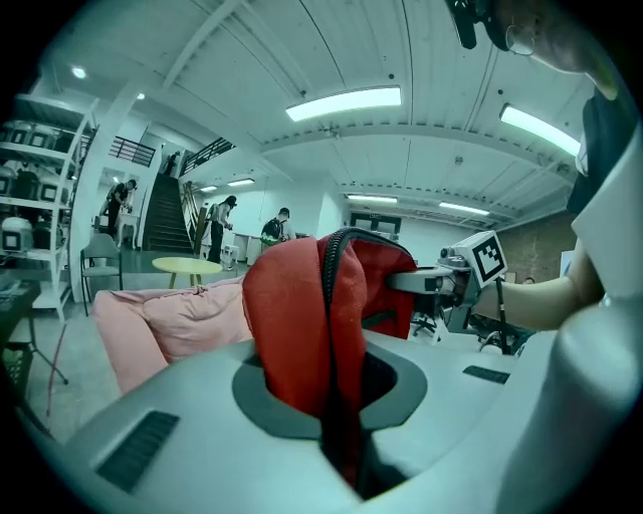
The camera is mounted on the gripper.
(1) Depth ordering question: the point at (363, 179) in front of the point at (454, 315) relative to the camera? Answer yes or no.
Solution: No.
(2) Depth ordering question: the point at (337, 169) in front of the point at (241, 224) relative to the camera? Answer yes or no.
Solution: Yes.
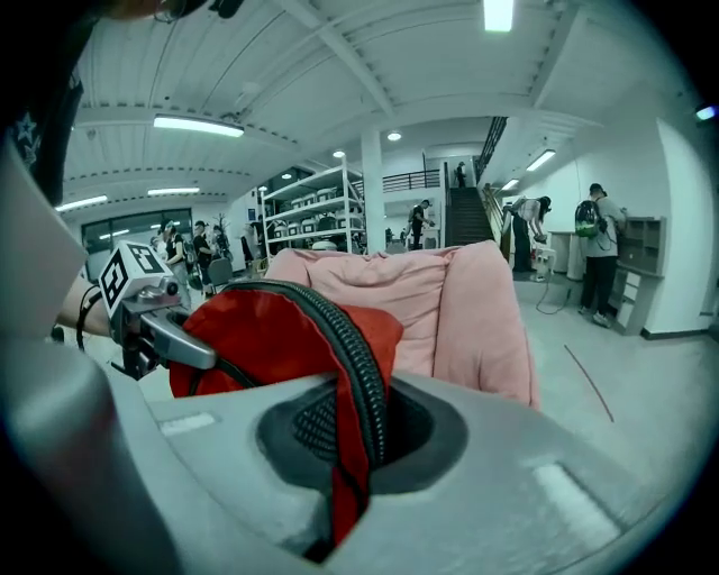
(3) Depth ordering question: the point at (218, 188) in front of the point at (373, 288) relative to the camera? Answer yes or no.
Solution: No.
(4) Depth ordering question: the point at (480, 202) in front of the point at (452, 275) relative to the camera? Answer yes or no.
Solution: No.
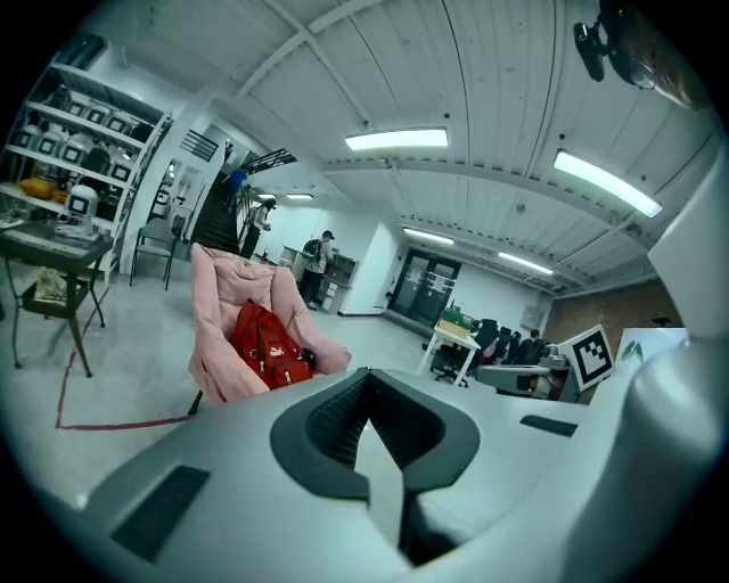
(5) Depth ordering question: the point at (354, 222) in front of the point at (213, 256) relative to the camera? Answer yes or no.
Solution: No.
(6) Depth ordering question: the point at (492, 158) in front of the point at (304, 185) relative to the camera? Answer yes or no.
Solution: Yes.
